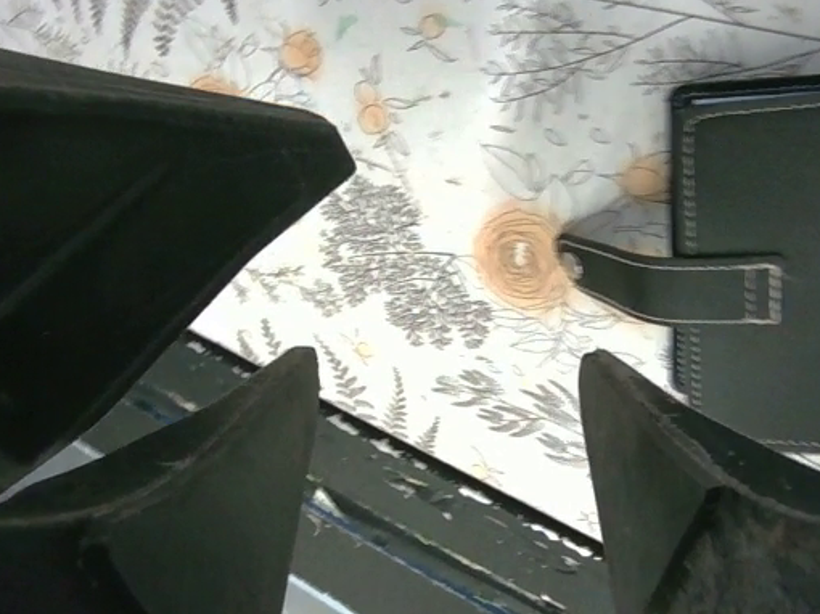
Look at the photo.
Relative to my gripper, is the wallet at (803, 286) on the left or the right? right
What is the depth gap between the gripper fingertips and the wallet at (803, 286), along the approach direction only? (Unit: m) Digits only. 0.037
